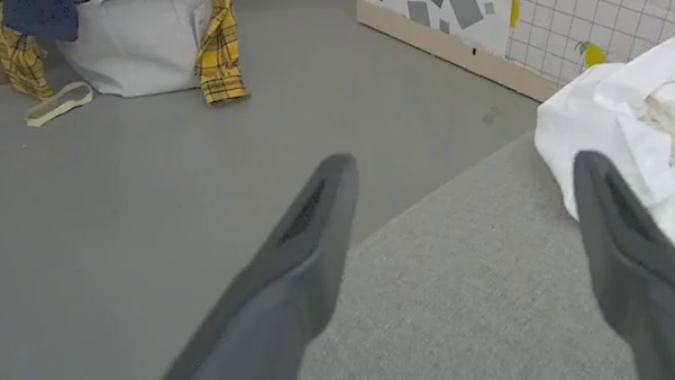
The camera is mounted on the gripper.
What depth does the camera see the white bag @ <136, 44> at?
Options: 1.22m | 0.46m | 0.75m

1.22m

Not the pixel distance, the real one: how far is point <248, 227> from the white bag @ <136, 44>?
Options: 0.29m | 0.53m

0.53m

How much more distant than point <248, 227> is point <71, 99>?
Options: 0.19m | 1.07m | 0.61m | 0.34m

0.34m

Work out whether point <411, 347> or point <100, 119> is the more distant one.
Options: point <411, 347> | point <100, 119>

point <100, 119>

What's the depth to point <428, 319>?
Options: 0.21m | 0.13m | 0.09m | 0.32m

0.32m

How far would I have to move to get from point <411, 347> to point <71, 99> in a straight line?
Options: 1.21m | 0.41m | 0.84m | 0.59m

1.21m

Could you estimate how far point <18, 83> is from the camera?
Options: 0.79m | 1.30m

1.30m

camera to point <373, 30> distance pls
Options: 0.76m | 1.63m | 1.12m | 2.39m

1.63m

